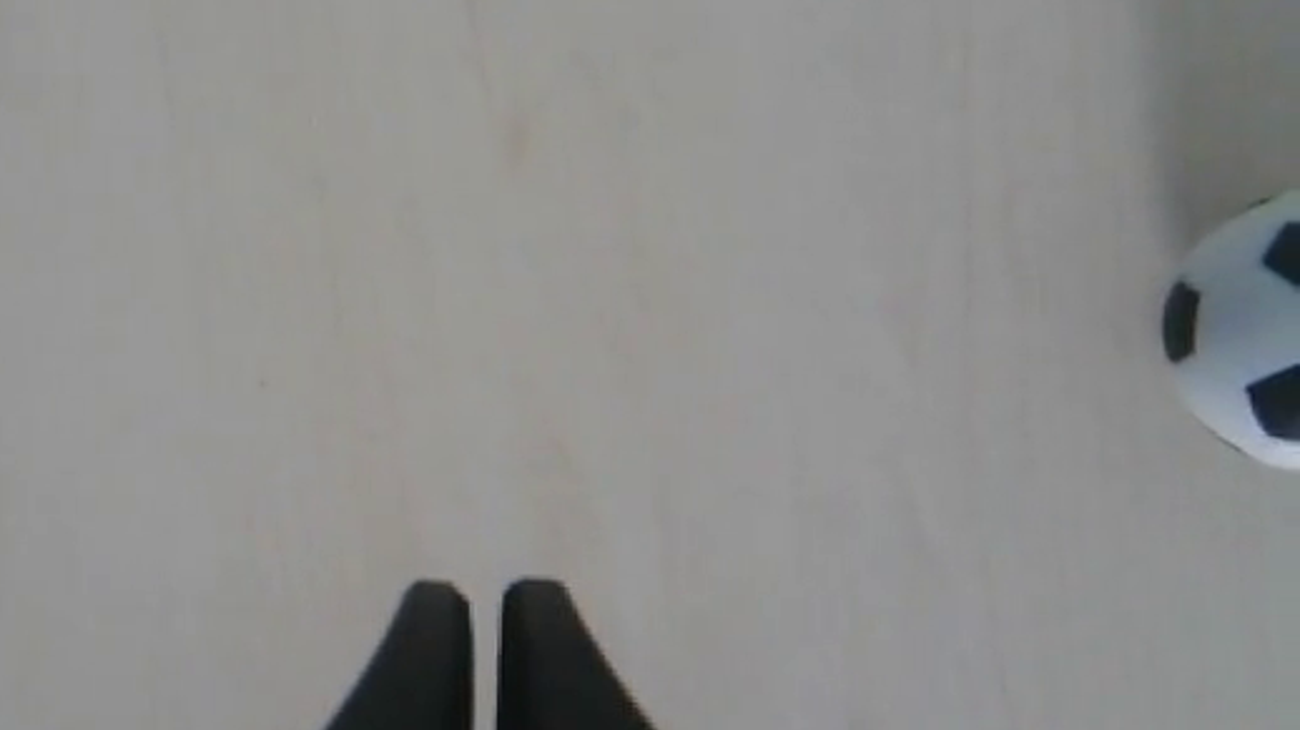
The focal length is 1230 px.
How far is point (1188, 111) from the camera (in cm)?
17.2
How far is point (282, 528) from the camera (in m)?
0.21
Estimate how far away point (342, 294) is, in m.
0.21
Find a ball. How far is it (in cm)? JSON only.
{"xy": [1230, 324], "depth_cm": 15.0}
